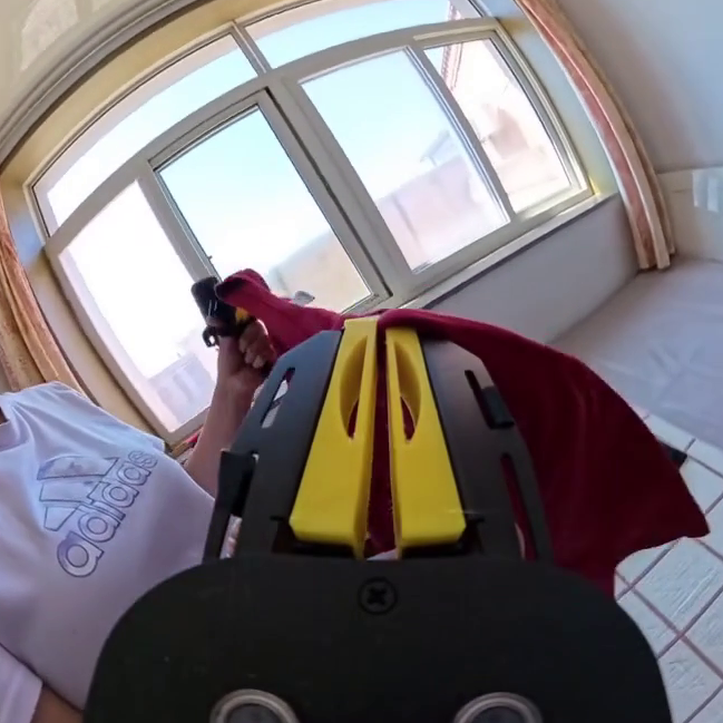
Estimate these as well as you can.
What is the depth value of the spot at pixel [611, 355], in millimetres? 1036 millimetres
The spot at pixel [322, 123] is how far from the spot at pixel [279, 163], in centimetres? 27.6 centimetres
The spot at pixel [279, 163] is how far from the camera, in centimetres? 123.8 centimetres
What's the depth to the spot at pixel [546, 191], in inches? 55.0 inches
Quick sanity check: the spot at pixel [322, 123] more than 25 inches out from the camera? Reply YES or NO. YES
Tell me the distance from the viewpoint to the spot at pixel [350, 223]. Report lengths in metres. 1.321 metres
